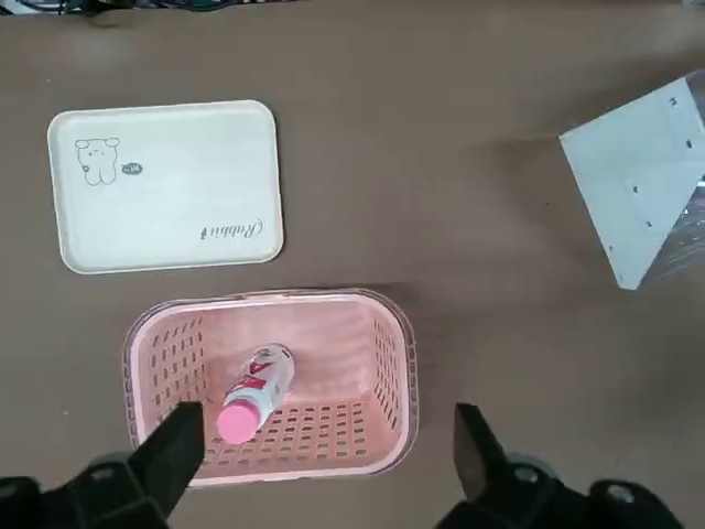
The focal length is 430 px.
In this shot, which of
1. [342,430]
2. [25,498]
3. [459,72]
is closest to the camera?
[25,498]

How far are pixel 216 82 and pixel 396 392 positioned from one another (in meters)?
0.472

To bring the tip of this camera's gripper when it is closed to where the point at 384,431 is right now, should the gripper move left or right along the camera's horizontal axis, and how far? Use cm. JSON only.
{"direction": "right", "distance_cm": 4.3}

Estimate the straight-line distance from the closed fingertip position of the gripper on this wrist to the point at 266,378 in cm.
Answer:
34.1

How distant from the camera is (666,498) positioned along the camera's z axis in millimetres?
639

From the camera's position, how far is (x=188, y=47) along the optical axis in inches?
22.81

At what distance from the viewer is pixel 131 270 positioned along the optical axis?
23.44 inches

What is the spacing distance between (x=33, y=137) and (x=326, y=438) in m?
0.564

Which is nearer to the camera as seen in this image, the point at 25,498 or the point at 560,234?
the point at 25,498

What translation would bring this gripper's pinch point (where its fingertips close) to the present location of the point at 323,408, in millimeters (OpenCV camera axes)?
(-35, 140, 435)

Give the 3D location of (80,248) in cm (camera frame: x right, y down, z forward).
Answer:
(-38.0, -3.1, 59.0)

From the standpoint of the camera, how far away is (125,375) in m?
0.433

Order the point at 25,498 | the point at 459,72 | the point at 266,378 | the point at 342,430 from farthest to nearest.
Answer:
the point at 459,72 → the point at 342,430 → the point at 266,378 → the point at 25,498

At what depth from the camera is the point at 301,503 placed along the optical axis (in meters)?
0.624

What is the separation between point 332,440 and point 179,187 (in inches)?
15.41

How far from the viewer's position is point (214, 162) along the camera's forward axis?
58.7 centimetres

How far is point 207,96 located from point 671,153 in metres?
0.558

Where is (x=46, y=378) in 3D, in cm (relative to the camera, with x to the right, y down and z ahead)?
(-43.7, 15.3, 60.1)

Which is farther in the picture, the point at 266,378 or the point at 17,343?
the point at 17,343

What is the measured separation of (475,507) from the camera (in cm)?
7.9

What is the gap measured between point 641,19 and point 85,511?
2.596 ft

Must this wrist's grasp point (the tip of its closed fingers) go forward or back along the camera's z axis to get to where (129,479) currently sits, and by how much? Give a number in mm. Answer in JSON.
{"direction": "back", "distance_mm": 60}

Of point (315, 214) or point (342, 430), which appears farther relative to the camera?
point (315, 214)

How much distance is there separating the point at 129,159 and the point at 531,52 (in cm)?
57.8

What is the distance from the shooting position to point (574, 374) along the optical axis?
24.53 inches

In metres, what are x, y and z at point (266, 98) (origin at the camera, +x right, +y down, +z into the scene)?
(-0.122, -0.237, 0.586)

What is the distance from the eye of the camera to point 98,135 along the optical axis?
1.907ft
